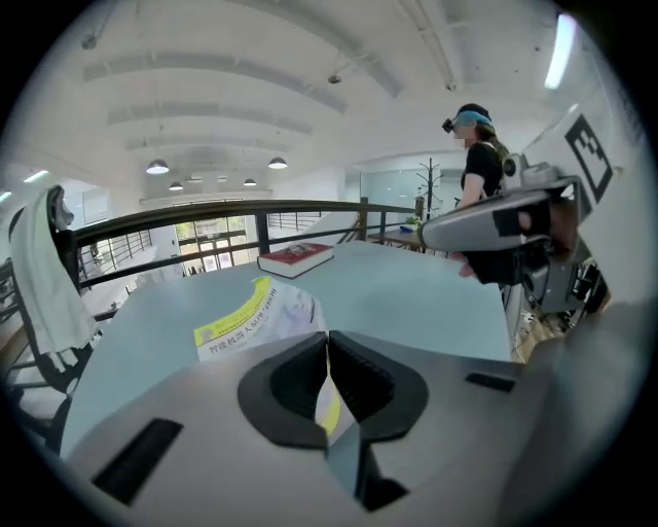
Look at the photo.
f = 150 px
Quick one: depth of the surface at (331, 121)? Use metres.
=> That's 3.757 m.
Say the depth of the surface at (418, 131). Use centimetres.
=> About 242.5 cm from the camera.
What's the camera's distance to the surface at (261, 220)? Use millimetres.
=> The surface at (261, 220) sits about 802 mm away.
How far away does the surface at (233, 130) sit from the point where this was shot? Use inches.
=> 129.6 in from the camera.
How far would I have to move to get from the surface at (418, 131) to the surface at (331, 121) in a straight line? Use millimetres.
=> My estimate is 2678 mm.
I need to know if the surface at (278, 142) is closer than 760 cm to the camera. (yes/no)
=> Yes
